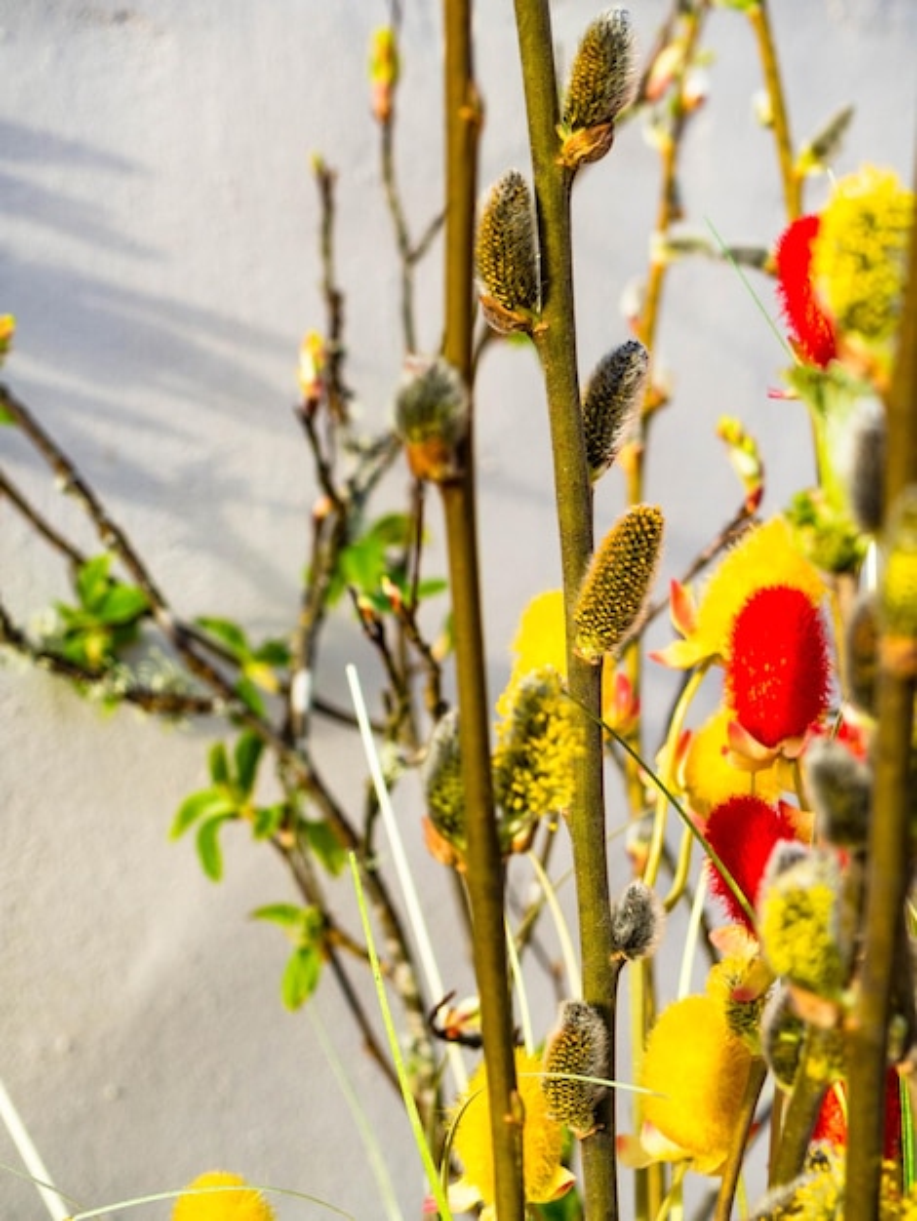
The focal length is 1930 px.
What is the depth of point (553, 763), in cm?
32.7
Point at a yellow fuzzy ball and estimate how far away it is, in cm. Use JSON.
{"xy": [695, 1079], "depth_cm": 42.5}
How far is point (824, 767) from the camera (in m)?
0.30
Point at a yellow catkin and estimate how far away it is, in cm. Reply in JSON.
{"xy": [617, 582], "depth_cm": 36.2}
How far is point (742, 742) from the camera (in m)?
0.43
